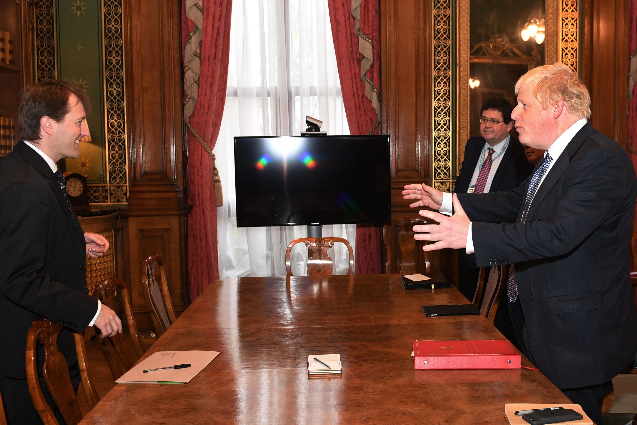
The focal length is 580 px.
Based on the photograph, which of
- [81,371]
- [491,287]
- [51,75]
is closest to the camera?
[81,371]

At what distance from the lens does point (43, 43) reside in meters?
4.78

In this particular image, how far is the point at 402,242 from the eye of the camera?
3799mm

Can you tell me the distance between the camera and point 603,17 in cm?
517

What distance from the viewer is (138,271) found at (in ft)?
15.8

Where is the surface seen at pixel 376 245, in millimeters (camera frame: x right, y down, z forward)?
(510, 288, 5119)

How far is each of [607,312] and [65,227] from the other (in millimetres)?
1921

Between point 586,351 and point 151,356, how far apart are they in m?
1.48

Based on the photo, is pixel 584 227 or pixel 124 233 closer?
pixel 584 227

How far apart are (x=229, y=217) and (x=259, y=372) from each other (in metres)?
3.50

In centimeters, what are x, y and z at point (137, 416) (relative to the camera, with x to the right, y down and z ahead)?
(-45, 51, 144)

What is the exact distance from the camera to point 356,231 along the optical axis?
16.6 feet

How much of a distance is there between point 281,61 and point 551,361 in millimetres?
3663

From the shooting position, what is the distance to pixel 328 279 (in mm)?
3144

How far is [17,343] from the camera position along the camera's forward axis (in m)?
1.94

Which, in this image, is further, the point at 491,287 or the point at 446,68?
the point at 446,68

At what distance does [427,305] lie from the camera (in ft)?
8.17

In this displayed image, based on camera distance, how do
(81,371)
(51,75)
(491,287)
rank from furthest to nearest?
1. (51,75)
2. (491,287)
3. (81,371)

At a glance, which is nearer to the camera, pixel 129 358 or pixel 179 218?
pixel 129 358

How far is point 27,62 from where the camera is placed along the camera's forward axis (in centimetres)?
376

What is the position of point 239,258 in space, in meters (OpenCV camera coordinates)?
(-0.71, 0.42, 5.17)

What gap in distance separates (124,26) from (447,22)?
9.10 ft

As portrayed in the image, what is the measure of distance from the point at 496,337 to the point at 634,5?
15.0 ft
